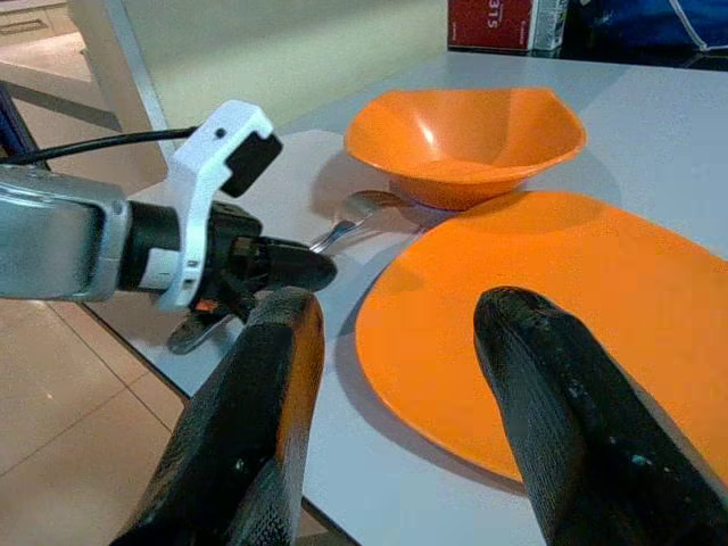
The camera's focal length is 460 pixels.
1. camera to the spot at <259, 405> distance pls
I'd estimate 2.4 in.
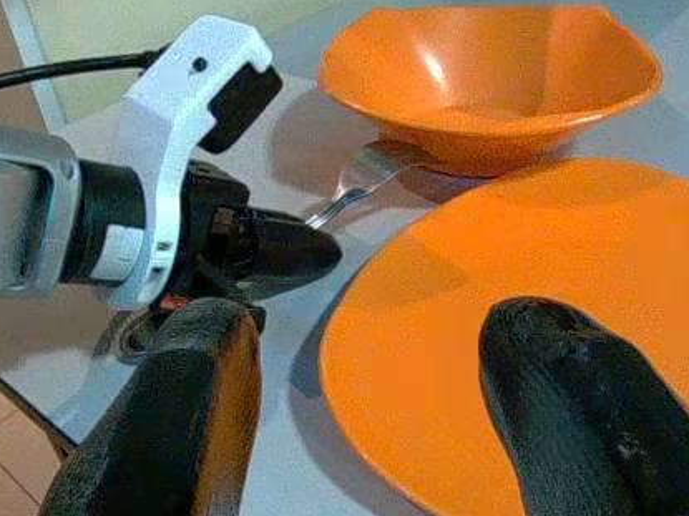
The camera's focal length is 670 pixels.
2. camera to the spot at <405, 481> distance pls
I'd estimate 8.1 in.
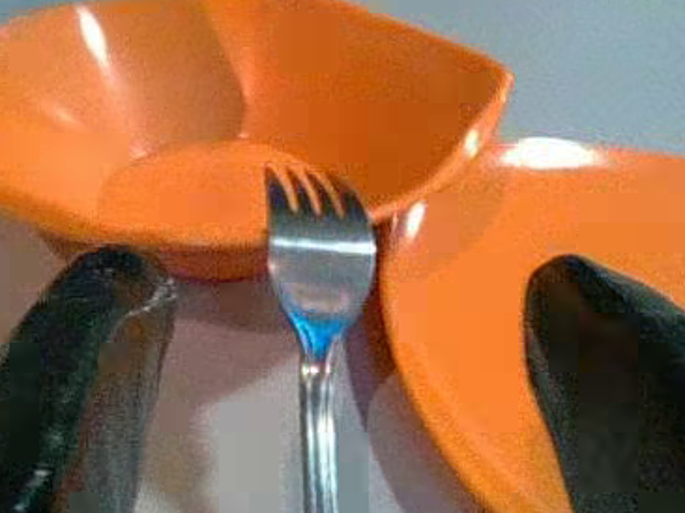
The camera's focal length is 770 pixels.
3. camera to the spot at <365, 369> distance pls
I'd estimate 8.7 in.
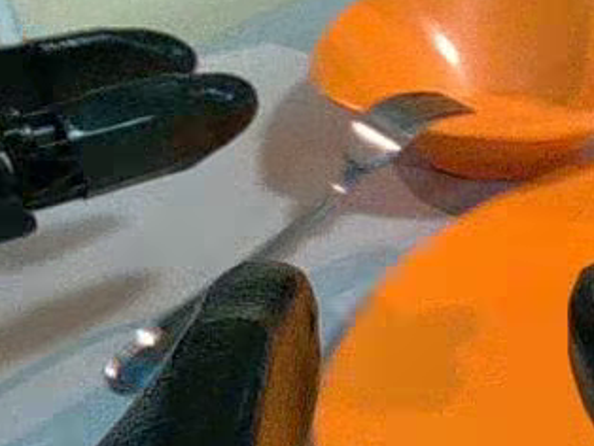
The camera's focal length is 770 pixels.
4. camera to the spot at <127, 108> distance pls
I'd estimate 8.6 in.
